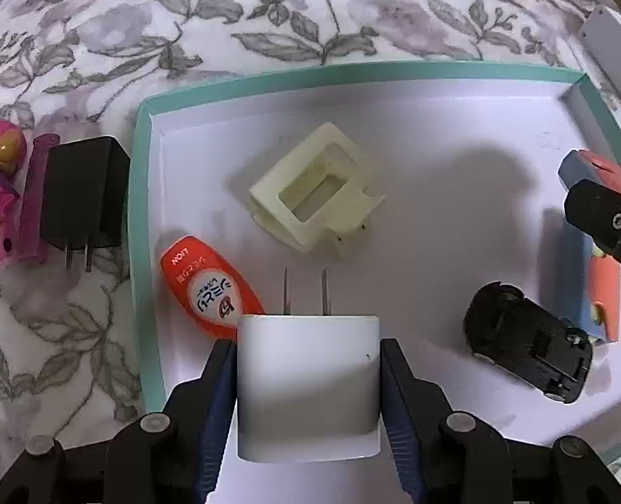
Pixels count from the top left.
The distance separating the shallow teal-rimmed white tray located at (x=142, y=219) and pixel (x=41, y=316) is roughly 0.08 m.
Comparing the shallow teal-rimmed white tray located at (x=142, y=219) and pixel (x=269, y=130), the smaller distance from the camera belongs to the shallow teal-rimmed white tray located at (x=142, y=219).
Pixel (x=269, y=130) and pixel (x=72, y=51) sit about 0.18 m from each other.
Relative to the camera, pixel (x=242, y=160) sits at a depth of 0.20 m.
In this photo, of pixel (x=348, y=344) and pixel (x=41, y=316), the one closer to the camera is pixel (x=348, y=344).
